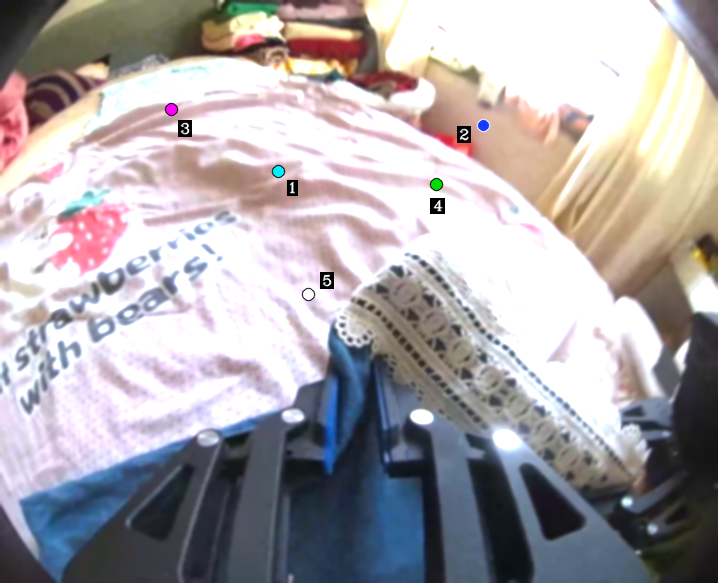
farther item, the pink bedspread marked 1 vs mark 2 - mark 2
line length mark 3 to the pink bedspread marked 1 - 289mm
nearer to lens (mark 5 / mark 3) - mark 5
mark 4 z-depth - 266mm
